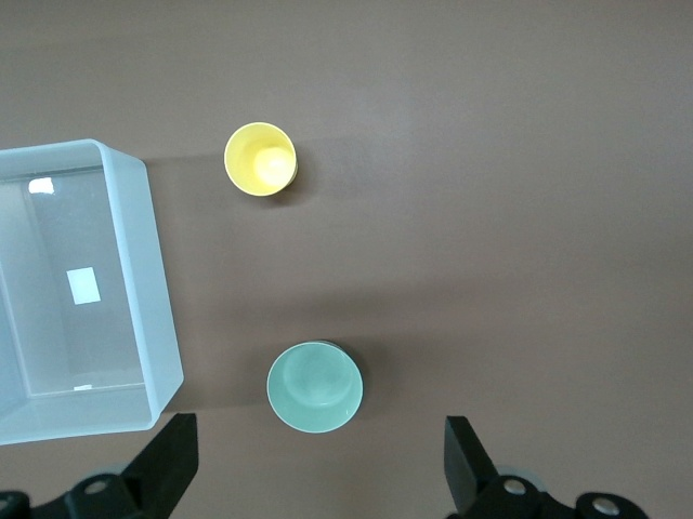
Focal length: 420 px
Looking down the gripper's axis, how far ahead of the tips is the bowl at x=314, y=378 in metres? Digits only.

0.396

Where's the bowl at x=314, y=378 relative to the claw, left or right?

left

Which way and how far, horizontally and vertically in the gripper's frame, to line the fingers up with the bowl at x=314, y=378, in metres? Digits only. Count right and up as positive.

[-0.038, -0.129]

